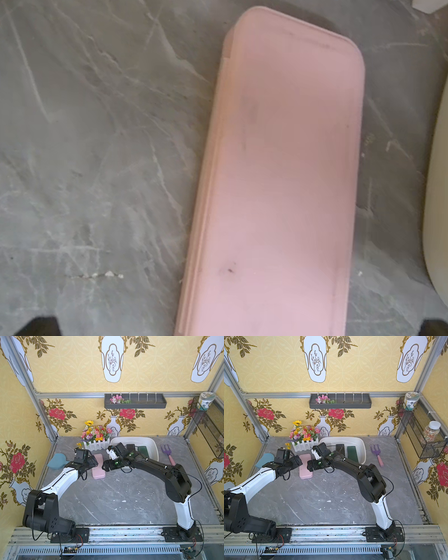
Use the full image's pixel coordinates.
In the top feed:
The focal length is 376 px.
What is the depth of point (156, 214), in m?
0.21
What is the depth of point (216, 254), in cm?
18.8
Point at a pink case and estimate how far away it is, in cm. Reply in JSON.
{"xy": [272, 220], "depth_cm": 20.1}
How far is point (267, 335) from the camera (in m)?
0.19
